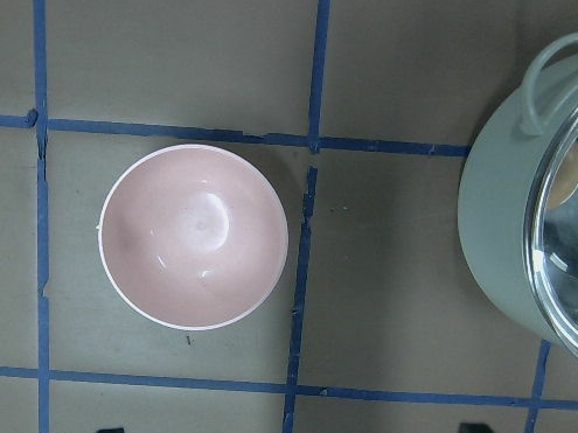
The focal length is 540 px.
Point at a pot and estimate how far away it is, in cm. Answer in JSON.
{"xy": [537, 193], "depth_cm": 35.3}
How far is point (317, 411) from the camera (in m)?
0.530
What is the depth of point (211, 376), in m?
0.522
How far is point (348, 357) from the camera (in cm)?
51.8
